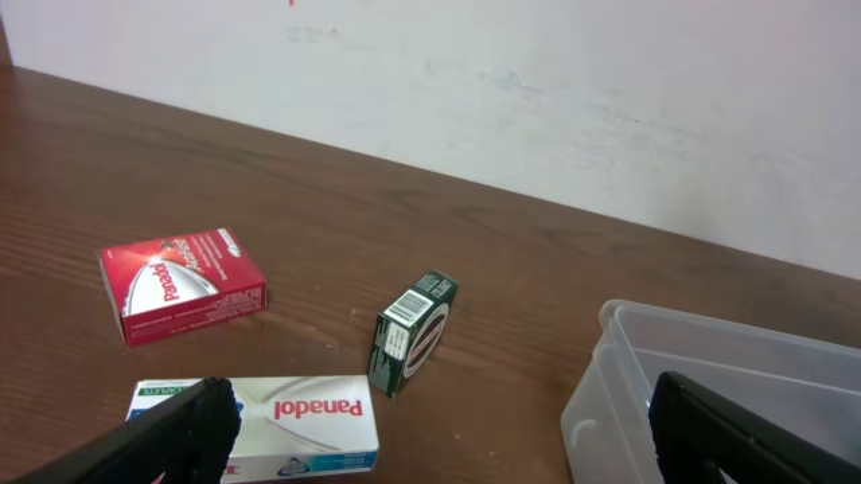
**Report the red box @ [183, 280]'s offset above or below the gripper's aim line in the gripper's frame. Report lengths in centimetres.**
down: 8

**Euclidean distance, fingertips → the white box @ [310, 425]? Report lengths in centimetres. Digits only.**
16

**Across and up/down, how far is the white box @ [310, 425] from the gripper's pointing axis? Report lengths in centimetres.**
left: 6 and down: 12

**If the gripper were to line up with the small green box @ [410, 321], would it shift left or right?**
left

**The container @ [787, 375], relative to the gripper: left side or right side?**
right

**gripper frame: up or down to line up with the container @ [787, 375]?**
down

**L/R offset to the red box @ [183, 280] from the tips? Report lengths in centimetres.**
left: 17

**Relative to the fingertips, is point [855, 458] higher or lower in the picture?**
lower

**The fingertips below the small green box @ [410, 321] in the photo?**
yes

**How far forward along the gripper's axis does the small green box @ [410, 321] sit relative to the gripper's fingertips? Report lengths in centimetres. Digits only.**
14

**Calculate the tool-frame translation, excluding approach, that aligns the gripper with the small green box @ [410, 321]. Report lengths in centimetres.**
left: 1 and down: 8

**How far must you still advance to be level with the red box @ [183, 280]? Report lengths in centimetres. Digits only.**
18

